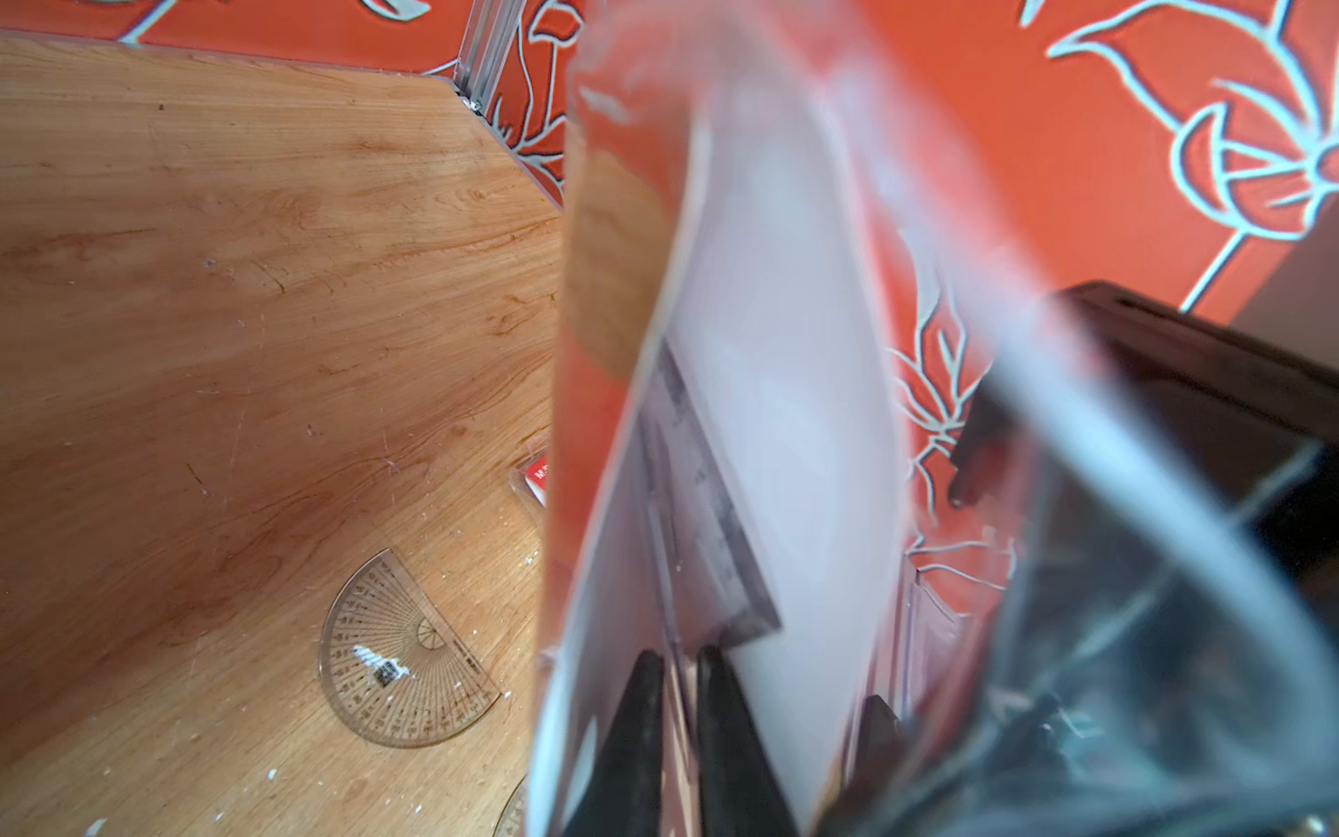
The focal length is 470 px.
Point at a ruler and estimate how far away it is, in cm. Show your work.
Location: (406, 684)
Edges: (337, 597), (446, 738)
Apparent span = sqrt((446 - 337)^2 + (738 - 597)^2) = 178 px
True span ≈ 8.7 cm
Depth = focal length * true span / apparent span = 470 * 8.7 / 178 = 23.0 cm
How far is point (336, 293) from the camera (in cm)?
32.3
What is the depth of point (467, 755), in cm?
23.6
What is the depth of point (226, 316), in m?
0.274
